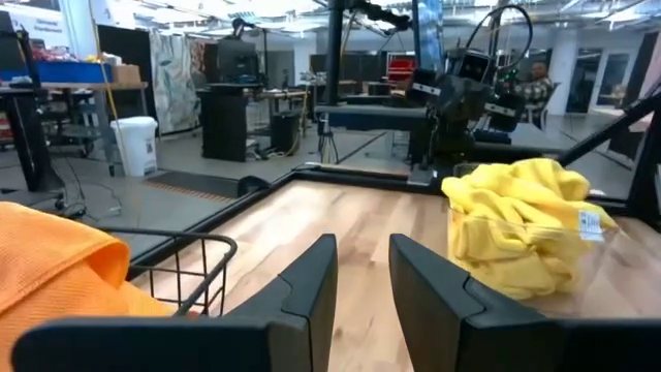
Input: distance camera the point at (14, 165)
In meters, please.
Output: ~3.486m
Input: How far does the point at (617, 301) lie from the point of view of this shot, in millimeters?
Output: ~391mm
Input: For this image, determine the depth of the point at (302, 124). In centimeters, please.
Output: ~497.2cm
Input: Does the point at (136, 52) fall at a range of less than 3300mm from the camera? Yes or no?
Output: no
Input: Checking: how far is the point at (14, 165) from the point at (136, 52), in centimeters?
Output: ~206.8cm
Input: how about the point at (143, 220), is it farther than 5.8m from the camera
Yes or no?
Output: no
